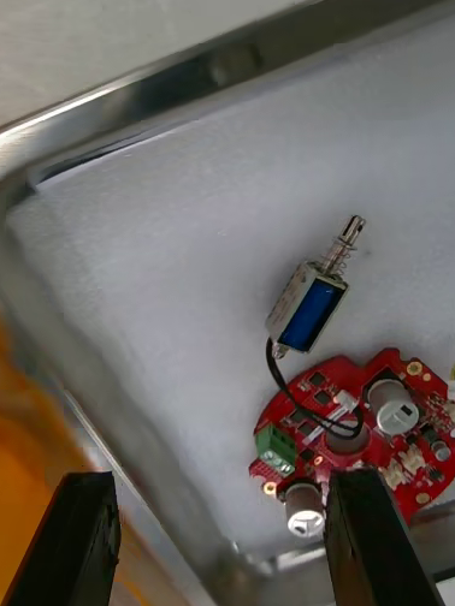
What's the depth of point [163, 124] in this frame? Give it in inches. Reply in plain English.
It's roughly 6 in from the lens.
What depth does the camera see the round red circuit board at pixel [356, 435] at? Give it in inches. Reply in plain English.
Somewhere near 8 in.
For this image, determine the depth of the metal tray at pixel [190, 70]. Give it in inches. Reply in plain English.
Its depth is about 4 in.
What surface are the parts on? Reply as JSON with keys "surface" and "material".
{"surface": "tray", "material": "metal"}
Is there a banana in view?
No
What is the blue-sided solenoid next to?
A red circuit board
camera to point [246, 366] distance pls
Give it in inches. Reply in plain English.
Maybe 8 in.
